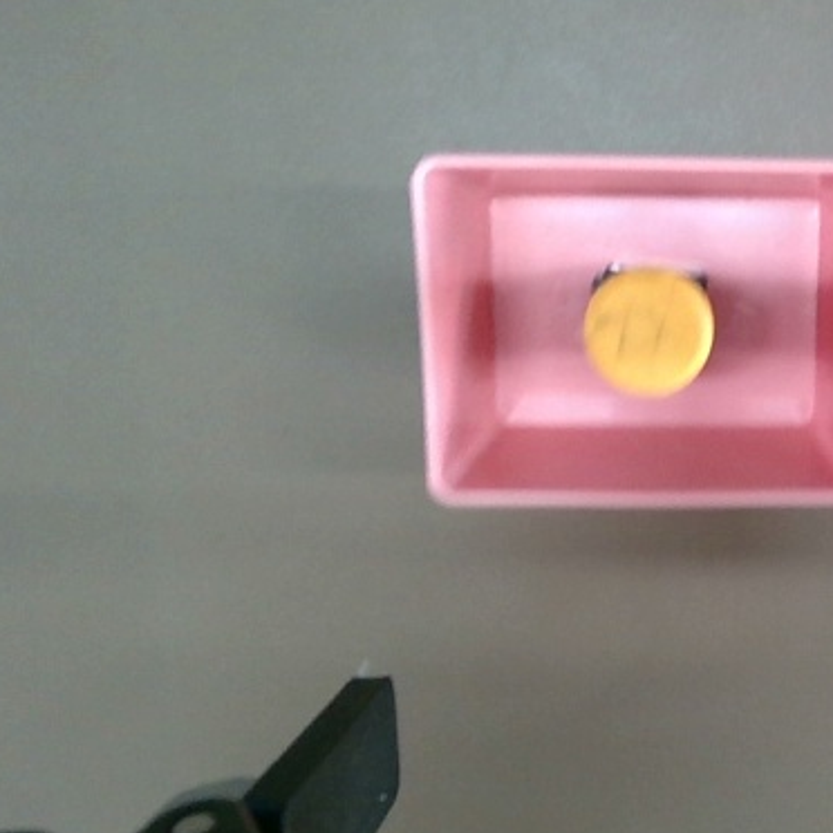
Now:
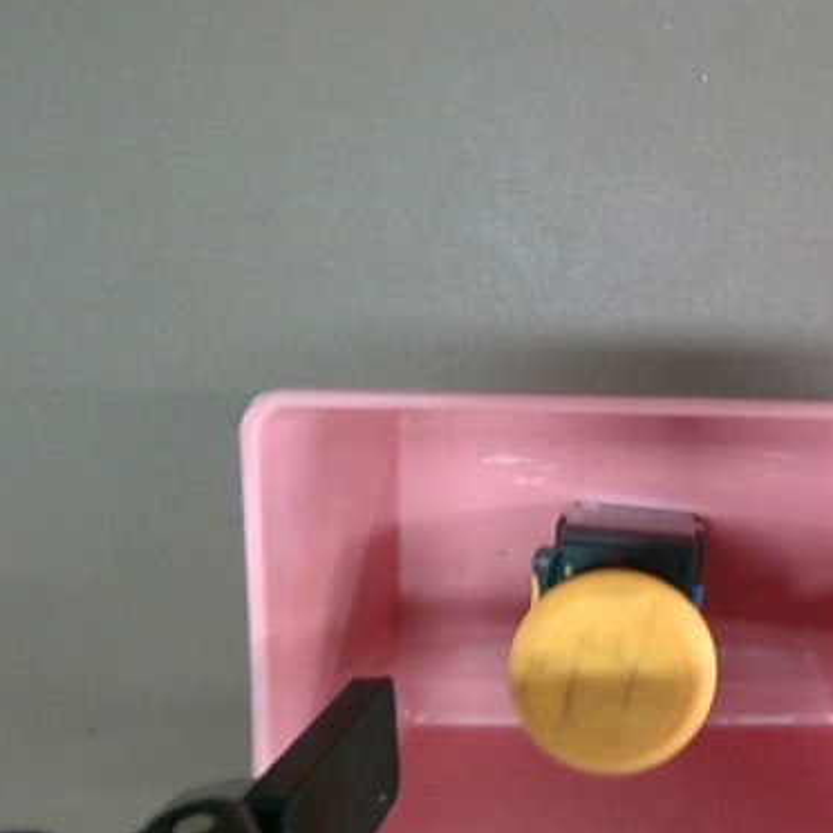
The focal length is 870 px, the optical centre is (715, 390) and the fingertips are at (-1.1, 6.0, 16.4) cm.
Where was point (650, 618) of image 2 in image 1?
[671, 291]
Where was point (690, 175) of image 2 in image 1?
[693, 23]
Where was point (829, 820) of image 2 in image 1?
[793, 464]
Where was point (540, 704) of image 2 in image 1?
[604, 346]
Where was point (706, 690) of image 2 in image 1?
[707, 340]
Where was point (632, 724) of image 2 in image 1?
[660, 360]
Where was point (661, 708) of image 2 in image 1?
[678, 350]
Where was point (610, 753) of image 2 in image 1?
[647, 378]
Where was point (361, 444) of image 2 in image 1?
[472, 215]
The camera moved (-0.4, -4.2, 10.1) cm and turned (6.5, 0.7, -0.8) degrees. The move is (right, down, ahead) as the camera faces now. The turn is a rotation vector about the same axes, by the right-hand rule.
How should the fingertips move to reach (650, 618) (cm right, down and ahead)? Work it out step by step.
In image 1: (671, 291)
Lens distortion: small
Corrected for the turn = (671, 291) rotated by (-6.5, -0.7, 0.8) degrees = (661, 389)
Parallax in y = 389 - 618 = -229 px
Pixels from centre = 389 - 390 = -1 px
Depth = (focal length * move down - pixels from centre * move ahead) / parallax = (870 * (-4.2) - (-1) * 10.1) / (-229) = (-3654 - (-10.1)) / (-229) = -3643.9 / (-229) = 15.9 cm
Right of the camera = (x - centre x) * depth / focal length = (650 - 715) * 15.9 / 870 = -1.2 cm
Down from the camera = (y - centre y) * depth / focal length = (618 - 390) * 15.9 / 870 = 4.2 cm
Offset = (right, down, depth) - fingertips = (-1.2, 4.2, 15.9) - (-1.1, 6.0, 16.4) = (-0.1, -1.8, -0.5) cm
Would the fingertips close on that exact spot? no
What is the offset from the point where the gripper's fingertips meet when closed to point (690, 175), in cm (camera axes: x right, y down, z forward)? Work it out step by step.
In image 1: (693, 23)
Lens distortion: too large to triangulate
Depth ≈ 23.1 cm
Right of the camera = (x - centre x) * depth / focal length = (690 - 715) * 23.1 / 870 = -0.7 cm
Down from the camera = (y - centre y) * depth / focal length = (175 - 390) * 23.1 / 870 = -5.7 cm
Offset = (right, down, depth) - fingertips = (-0.7, -5.7, 23.1) - (-1.1, 6.0, 16.4) = (0.4, -11.7, 6.7) cm
Would the fingertips close on that exact spot? no
